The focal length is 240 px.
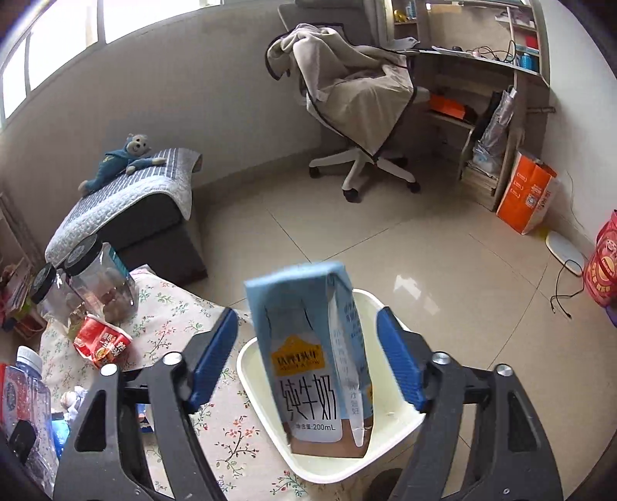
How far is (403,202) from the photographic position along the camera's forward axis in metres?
0.990

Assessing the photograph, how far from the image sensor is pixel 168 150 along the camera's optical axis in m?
0.793

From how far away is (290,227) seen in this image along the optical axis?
94.0 centimetres

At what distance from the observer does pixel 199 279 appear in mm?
783

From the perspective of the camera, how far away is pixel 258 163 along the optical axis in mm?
1255

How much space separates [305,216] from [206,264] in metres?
0.443

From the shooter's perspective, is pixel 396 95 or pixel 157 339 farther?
pixel 396 95

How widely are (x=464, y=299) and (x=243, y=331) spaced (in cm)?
62.4

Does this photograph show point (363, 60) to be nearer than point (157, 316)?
No

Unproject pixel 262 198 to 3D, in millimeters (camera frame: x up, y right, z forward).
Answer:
(263, -227, 1139)

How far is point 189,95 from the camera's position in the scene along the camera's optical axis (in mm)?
851

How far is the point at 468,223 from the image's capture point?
84.7 centimetres

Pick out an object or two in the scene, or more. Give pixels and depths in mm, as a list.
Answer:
- white bin [246,370]: 286 mm
- light-blue milk carton [305,377]: 95 mm
- office chair [351,172]: 1033 mm

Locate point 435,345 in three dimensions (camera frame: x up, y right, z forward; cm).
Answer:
(-24.4, 33.2, 52.3)

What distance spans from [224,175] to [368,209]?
0.781 meters

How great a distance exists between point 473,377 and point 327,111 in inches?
32.80

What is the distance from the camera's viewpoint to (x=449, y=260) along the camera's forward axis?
2.362 ft

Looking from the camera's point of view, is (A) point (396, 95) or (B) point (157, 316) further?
(A) point (396, 95)
